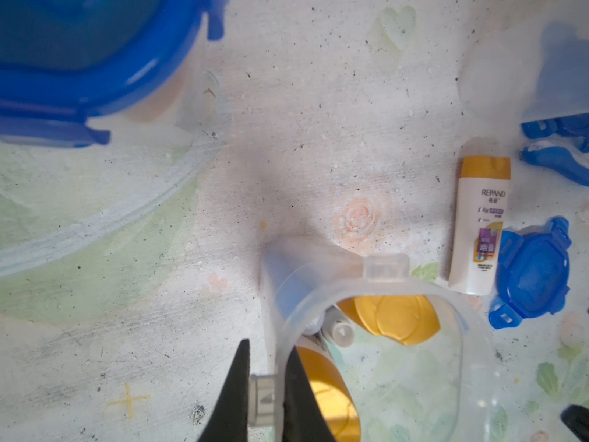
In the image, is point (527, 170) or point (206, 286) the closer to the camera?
point (206, 286)

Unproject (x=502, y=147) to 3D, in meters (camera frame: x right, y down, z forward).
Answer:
(0.203, -0.068, 0.267)

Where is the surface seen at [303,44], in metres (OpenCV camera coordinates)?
(0.006, -0.133, 0.197)

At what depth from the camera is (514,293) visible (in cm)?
28.8

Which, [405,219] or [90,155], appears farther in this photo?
[405,219]

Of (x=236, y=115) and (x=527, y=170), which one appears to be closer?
(x=236, y=115)

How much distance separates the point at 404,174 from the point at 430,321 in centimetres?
16.4

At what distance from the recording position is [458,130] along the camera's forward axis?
24.9cm

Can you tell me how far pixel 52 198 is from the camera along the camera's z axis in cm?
16.1

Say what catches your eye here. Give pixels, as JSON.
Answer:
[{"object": "clear cup", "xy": [363, 284]}]

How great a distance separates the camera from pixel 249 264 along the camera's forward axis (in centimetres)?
20.9

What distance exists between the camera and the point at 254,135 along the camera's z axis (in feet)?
0.64

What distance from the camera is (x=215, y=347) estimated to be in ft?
0.69

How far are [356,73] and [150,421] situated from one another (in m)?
0.33

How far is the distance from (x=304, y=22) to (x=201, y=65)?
8.8 cm

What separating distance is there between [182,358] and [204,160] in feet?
0.52

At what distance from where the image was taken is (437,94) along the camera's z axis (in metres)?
0.24

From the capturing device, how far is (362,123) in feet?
0.72
